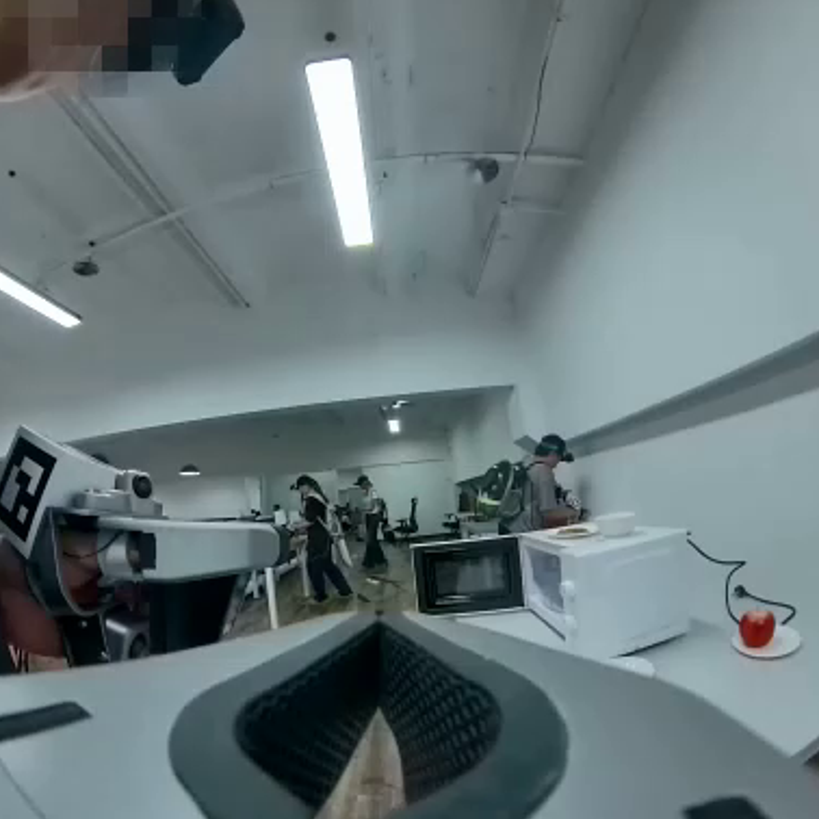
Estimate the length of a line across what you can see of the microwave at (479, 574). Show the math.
True size ≈ 35.3 cm
Opposite edges: (416, 582), (521, 570)
Size in pixels = √((521 − 416)² + (582 − 570)²) = 106 px
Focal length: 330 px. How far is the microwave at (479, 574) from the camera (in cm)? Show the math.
Depth = focal length × true size ÷ size in pixels = 330 × 35.3 ÷ 106 = 109.9 cm
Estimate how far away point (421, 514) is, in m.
5.09
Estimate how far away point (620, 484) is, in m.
2.02
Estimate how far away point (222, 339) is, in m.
3.32
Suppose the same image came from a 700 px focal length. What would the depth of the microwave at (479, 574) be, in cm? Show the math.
Depth = focal length × true size ÷ size in pixels = 700 × 35.3 ÷ 106 = 233.1 cm
